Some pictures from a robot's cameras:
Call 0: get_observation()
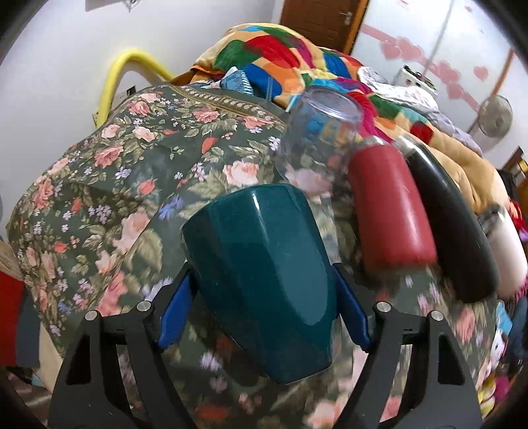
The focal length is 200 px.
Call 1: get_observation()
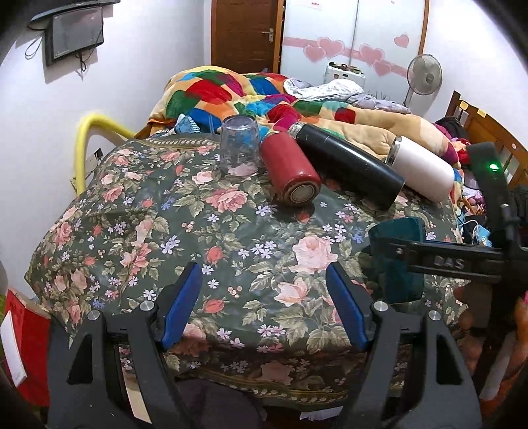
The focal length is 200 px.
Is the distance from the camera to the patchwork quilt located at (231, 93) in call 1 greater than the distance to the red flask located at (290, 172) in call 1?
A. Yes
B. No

A.

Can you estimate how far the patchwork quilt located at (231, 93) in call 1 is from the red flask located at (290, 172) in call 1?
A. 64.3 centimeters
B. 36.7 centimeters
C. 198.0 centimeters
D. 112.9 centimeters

A.

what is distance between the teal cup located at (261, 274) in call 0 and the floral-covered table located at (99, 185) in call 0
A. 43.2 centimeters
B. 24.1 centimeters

B.

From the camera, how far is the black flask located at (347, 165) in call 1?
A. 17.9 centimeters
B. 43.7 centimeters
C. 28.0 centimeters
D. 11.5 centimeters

C.

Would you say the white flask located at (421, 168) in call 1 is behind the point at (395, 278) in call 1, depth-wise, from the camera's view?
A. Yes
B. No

A.

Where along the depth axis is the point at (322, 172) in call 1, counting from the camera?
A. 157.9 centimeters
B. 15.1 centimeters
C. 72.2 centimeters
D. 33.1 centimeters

D.

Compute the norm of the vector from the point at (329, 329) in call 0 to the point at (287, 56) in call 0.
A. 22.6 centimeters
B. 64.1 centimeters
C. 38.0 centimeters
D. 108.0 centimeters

B.

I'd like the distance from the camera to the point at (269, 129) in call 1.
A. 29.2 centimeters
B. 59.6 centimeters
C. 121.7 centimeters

B.

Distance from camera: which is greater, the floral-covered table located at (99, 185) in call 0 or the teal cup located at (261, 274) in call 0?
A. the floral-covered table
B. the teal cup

A.

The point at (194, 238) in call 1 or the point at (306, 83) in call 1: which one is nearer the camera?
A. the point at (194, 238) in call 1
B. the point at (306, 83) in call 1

A.

